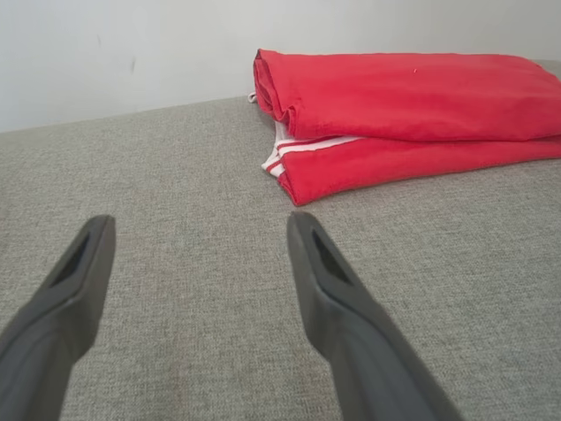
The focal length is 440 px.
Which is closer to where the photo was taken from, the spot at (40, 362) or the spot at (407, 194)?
The spot at (40, 362).
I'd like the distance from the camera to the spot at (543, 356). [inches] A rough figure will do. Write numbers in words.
Seven inches.
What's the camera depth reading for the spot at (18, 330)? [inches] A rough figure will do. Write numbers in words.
Three inches.
